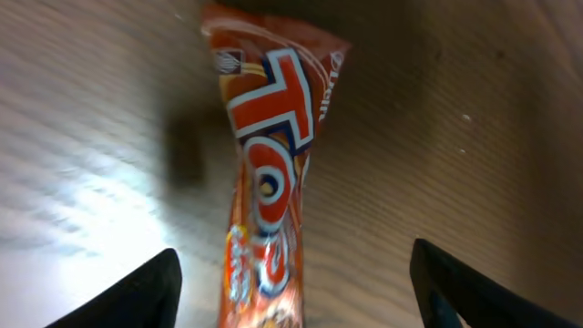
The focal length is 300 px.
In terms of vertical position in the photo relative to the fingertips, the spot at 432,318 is further down.
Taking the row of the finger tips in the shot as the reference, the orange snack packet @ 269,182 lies above it.
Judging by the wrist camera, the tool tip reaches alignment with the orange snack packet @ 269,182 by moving up.
